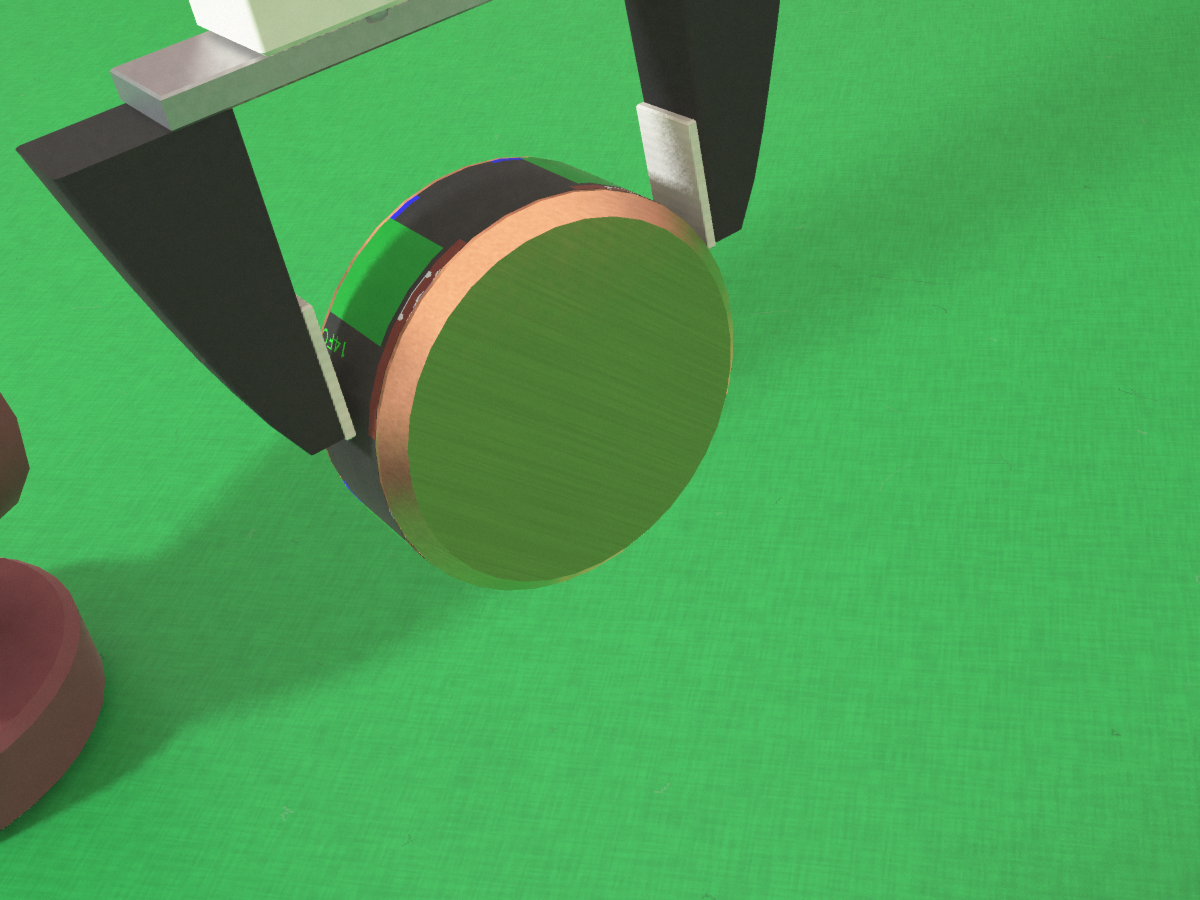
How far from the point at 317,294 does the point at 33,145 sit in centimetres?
53.2

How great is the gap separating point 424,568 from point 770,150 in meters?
0.365

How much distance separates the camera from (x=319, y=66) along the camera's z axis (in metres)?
0.243

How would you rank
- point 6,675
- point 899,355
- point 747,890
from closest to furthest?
point 747,890 < point 6,675 < point 899,355

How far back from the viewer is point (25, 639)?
1.728ft

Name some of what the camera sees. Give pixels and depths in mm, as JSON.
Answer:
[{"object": "can", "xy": [527, 369], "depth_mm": 284}]

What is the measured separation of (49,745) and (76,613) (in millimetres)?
53

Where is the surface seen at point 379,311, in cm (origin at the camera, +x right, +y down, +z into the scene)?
(-4.1, -2.6, 27.7)

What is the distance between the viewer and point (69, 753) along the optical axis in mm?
517

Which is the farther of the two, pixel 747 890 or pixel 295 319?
pixel 747 890

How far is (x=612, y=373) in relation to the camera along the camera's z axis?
11.71 inches

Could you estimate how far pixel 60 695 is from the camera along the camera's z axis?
0.510 m

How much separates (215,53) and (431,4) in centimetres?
3.6

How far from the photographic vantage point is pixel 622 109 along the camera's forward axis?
2.955ft

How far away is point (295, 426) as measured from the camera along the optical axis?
269 millimetres

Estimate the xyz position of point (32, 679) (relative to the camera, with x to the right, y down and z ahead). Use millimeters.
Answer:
(-193, 78, 509)

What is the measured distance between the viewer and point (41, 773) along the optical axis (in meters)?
0.505

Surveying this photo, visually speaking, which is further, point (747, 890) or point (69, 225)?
point (69, 225)
